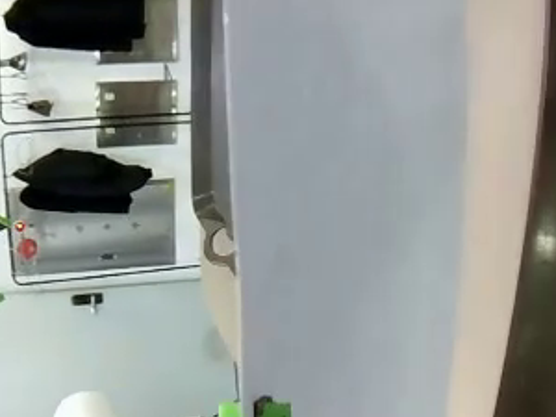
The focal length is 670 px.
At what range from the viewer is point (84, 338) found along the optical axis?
463.3cm

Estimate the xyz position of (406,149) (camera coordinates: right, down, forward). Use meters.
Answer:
(0.034, -0.016, 0.174)

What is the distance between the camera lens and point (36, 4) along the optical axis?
361.8cm

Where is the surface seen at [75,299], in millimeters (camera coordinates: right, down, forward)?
(-1427, 635, 4531)

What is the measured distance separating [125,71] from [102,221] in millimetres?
1034

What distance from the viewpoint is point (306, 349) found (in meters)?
0.154

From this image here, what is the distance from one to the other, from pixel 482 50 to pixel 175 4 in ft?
13.402

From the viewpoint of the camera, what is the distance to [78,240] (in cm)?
444.1

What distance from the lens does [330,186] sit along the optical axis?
0.499 ft

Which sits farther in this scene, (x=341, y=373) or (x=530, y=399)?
(x=530, y=399)

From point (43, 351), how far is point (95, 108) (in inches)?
71.30

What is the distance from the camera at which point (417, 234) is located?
0.184 m

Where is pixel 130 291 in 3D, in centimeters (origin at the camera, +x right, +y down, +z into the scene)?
(-104.0, 58.7, 462.5)

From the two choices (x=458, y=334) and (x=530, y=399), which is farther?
(x=458, y=334)

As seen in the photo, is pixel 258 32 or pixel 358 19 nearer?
pixel 258 32

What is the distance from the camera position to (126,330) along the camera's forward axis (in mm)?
4697

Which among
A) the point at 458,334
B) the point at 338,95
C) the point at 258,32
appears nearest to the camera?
the point at 258,32

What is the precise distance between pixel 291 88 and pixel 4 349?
16.050 ft

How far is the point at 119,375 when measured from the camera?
4.788m

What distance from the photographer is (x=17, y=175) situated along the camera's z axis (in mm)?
4131

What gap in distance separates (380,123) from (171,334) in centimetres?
479.7

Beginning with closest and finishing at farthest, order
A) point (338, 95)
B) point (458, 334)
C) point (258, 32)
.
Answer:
point (258, 32) → point (338, 95) → point (458, 334)

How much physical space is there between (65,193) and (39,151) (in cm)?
33.7
